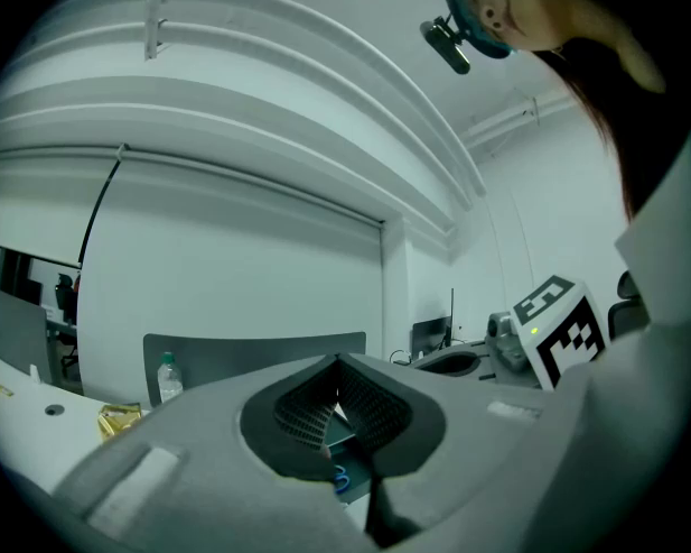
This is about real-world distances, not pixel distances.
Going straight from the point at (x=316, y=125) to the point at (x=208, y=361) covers 45.6 in.
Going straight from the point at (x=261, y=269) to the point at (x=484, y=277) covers 83.8 in.
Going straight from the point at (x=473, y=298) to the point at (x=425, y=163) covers 59.8 in.
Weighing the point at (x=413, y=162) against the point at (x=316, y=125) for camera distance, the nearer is the point at (x=316, y=125).
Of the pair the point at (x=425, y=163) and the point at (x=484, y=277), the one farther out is the point at (x=484, y=277).
